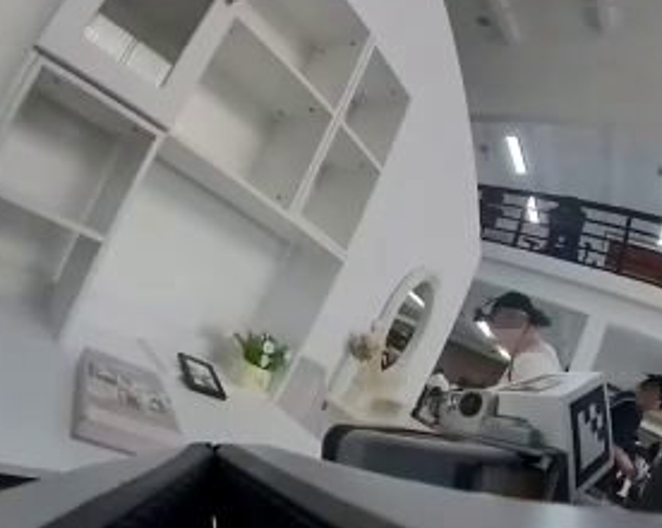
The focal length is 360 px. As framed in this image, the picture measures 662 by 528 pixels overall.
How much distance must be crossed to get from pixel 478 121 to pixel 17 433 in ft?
19.994

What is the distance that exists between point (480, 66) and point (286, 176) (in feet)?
17.717

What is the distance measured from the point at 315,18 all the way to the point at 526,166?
5356mm

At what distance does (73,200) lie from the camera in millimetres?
737

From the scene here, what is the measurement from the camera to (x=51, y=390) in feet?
1.449

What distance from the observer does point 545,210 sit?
4995 mm

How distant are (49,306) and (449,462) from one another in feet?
2.942

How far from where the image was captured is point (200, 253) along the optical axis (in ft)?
3.482

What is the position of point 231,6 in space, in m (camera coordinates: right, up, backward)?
(-0.185, 0.579, -0.690)

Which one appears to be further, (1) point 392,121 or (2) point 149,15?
(1) point 392,121

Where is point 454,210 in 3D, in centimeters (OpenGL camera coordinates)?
(79.5, 34.0, -238.4)

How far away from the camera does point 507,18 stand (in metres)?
4.510

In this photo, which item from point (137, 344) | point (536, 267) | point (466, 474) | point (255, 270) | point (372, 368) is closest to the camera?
point (466, 474)

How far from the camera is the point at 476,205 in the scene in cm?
267.0

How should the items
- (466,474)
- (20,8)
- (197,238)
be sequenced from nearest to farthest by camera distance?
(466,474) < (20,8) < (197,238)

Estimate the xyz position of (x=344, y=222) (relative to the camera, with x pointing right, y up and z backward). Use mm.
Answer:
(47, 141, -1246)

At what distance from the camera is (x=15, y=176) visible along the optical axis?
2.038 feet

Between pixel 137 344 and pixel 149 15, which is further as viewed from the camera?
pixel 137 344

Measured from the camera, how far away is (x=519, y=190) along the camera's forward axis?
17.627ft

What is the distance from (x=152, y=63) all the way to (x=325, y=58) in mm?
621

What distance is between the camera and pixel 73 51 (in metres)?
0.474

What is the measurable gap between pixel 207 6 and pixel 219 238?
2.189 feet

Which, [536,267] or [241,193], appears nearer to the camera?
[241,193]
